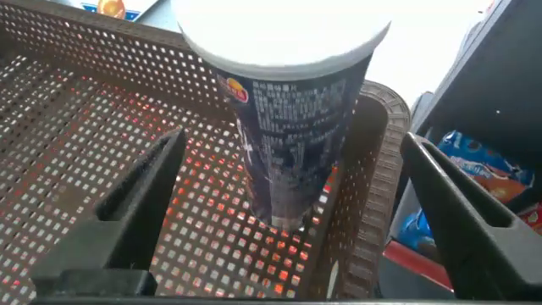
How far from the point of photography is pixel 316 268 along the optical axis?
244 millimetres

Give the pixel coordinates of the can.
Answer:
(284,127)

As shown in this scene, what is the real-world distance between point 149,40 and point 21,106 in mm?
220

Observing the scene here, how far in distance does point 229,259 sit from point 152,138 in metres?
0.165

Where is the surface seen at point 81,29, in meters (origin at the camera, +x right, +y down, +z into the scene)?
(-0.216, -0.142, 0.310)

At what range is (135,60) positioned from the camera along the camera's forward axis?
314 mm

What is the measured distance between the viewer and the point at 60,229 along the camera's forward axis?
10.82 inches

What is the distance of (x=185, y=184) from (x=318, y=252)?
15.4 cm

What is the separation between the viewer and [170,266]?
10.15 inches

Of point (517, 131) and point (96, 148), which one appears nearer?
point (96, 148)

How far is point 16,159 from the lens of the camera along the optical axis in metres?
0.318

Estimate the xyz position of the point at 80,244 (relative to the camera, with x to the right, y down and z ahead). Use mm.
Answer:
(-49, 23, 69)

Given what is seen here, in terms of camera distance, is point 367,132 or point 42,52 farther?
point 42,52

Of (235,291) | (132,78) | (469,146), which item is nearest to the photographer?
(235,291)

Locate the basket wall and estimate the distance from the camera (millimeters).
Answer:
(383, 161), 207 millimeters

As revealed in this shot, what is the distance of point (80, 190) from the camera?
11.63 inches

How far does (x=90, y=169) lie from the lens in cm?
30.7

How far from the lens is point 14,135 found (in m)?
0.335

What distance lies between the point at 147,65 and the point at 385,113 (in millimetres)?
260
